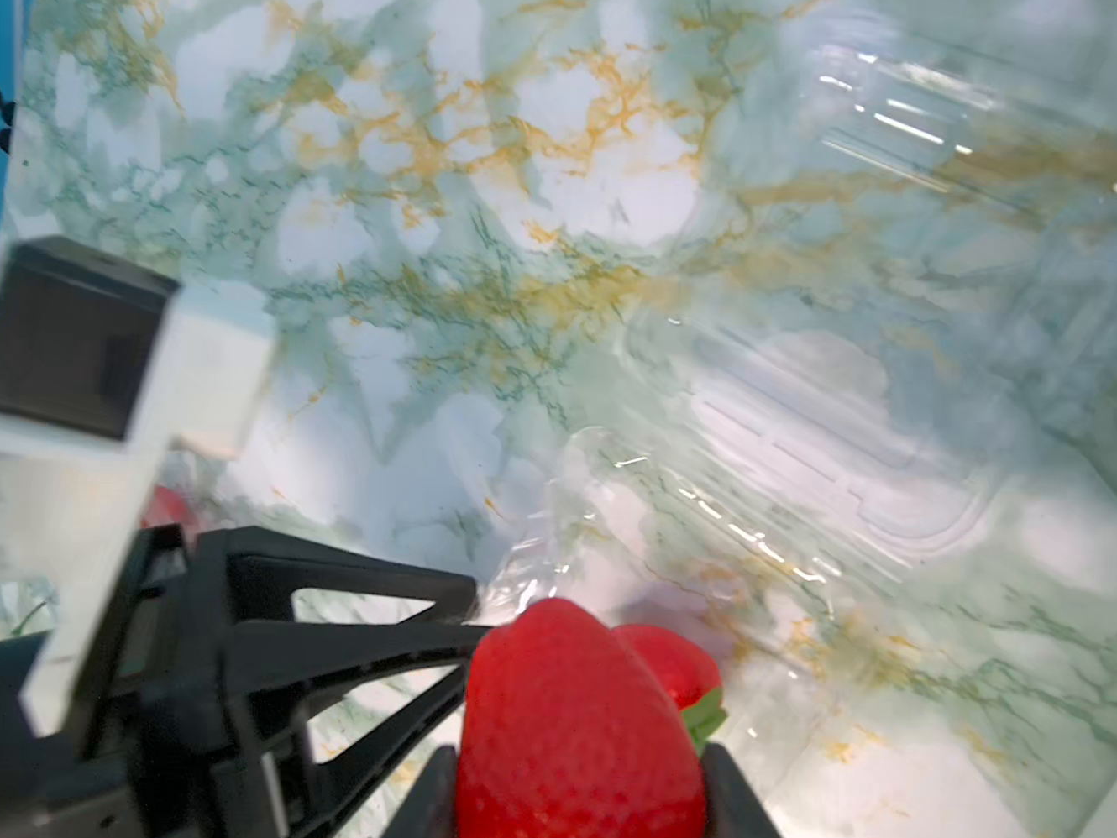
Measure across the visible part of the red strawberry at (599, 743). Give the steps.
Actual span ~ 3.6 cm
Opposite edges: (456, 799), (678, 714)
Span in the image = sqrt((678 - 456)**2 + (799 - 714)**2) = 238 px
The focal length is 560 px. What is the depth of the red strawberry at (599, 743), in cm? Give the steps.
Distance from the camera = focal length * actual span / span in the image = 560 * 3.6 / 238 = 8.5 cm
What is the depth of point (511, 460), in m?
0.206
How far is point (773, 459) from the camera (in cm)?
16.7
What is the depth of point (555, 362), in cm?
19.7
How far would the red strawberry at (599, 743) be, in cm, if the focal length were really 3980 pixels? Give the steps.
Distance from the camera = focal length * actual span / span in the image = 3980 * 3.6 / 238 = 60.2 cm
